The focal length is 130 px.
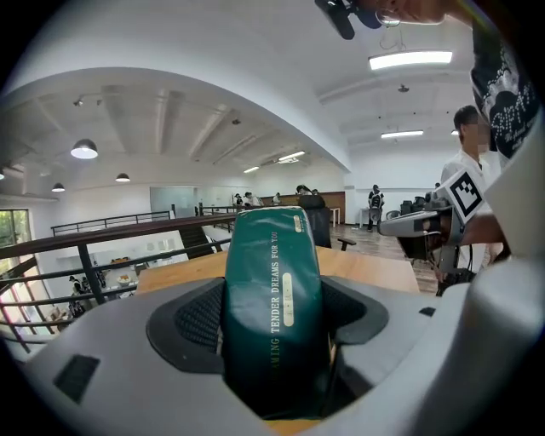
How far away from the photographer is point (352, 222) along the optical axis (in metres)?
4.701

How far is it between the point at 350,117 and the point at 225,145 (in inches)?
179.71

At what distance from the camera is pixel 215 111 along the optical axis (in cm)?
274.8

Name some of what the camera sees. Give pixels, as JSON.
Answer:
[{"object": "packet", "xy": [272, 297]}]

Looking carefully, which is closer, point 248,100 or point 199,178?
point 248,100

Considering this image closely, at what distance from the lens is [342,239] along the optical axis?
1300 mm

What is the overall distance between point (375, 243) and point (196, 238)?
610.8cm

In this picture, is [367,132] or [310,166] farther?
[310,166]

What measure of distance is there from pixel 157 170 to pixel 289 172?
6.145m

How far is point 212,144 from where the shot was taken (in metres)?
4.468

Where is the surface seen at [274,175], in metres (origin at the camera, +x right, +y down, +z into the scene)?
(0.145, -2.122, 6.574)

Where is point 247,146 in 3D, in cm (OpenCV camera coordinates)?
(-100.8, -286.1, 488.1)

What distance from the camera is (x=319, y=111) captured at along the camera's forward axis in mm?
2372

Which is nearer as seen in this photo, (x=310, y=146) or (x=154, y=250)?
(x=310, y=146)

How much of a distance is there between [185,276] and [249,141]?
496.9 cm

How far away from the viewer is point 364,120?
112.61 inches

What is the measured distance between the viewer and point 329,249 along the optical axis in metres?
0.792

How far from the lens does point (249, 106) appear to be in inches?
45.13
